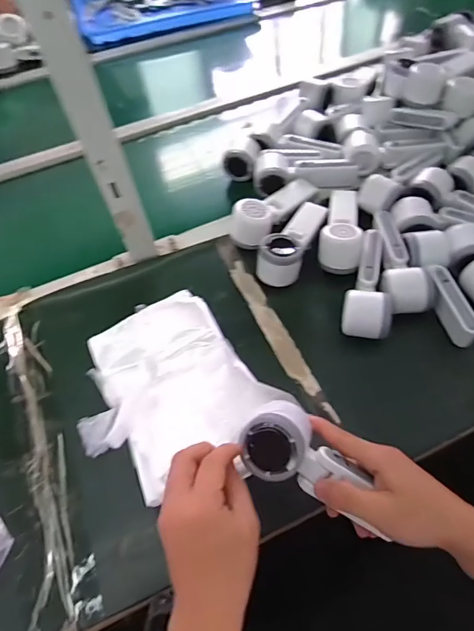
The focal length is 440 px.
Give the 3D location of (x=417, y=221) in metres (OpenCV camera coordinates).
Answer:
(0.253, -0.132, 0.599)

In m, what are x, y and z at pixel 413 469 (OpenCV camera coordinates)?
(0.153, 0.134, 0.376)

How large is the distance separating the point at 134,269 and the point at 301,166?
0.315m

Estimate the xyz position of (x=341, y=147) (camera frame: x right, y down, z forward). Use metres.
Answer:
(0.175, -0.280, 0.719)

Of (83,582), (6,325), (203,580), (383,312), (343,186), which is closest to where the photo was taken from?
(203,580)

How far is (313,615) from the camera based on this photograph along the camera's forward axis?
0.571 m

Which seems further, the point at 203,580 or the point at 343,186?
the point at 343,186

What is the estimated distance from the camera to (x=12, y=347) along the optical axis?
60.1 centimetres

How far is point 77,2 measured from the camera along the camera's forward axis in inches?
47.70

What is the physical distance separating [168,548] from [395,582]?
1.135ft

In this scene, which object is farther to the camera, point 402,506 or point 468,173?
point 468,173

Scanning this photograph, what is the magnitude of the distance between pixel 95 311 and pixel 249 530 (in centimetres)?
38.0

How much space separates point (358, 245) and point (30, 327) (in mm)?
456

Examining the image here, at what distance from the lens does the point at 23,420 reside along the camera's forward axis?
543 mm

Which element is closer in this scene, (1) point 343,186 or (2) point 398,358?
(2) point 398,358

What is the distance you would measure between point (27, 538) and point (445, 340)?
0.533m

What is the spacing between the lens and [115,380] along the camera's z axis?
0.491m

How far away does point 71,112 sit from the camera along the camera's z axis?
46.3 cm

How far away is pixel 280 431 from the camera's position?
37.4 cm

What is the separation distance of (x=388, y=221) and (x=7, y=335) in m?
0.557

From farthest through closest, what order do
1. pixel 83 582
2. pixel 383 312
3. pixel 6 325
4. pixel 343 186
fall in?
pixel 343 186
pixel 6 325
pixel 383 312
pixel 83 582

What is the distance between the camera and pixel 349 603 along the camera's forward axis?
0.558m

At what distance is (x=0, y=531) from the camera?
1.517 feet
